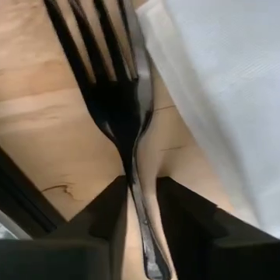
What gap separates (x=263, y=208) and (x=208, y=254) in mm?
46

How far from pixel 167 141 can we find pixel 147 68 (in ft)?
0.08

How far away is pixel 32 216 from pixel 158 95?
0.247 feet

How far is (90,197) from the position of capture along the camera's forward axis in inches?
4.20

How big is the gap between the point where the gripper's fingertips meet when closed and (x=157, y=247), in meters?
0.03

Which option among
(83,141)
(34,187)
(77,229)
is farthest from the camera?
(34,187)

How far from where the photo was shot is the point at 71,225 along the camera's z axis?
0.06m

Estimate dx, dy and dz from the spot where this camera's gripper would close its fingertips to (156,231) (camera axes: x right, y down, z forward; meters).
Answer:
(0.006, 0.021, 0.004)

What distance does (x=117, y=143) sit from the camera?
0.273 ft

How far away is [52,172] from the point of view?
9.8cm

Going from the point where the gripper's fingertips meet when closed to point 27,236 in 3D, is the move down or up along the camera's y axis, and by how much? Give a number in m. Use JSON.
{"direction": "down", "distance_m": 0.020}

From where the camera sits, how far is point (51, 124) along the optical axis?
0.265ft

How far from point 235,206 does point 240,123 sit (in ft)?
0.14

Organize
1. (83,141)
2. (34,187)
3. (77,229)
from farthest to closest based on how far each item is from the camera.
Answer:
1. (34,187)
2. (83,141)
3. (77,229)

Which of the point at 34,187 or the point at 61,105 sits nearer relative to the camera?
the point at 61,105

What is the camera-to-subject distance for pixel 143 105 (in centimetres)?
7.5

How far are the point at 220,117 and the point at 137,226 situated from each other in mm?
64

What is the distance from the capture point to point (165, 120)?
0.251 ft

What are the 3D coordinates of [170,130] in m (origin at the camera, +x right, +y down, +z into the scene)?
(0.009, -0.003, 0.078)

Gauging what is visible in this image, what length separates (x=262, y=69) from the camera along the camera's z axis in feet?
0.21

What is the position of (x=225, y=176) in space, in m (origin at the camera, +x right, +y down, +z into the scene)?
(0.028, 0.012, 0.086)

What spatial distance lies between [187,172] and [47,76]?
0.06 meters

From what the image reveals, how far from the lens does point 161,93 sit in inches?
2.80

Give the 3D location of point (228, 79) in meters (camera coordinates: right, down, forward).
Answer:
(0.022, -0.015, 0.066)

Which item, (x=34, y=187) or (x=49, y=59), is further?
(x=34, y=187)

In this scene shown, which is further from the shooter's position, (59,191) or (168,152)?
(59,191)

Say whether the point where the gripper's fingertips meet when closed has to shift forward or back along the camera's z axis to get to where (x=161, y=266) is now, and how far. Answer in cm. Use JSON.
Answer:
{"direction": "forward", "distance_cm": 2.2}
